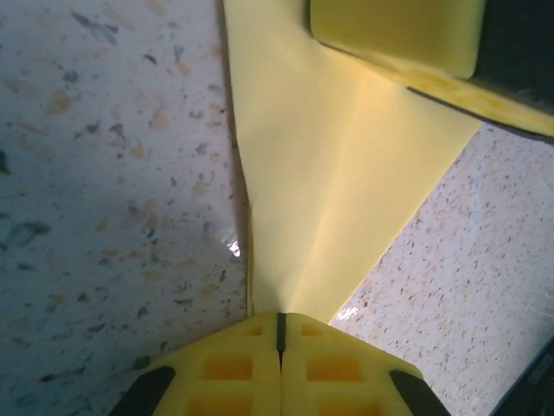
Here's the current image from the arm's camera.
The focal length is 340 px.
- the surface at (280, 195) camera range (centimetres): 8.4
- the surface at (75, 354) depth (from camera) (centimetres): 6.5
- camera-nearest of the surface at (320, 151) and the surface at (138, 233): surface at (138, 233)
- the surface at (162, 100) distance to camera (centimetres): 6.3
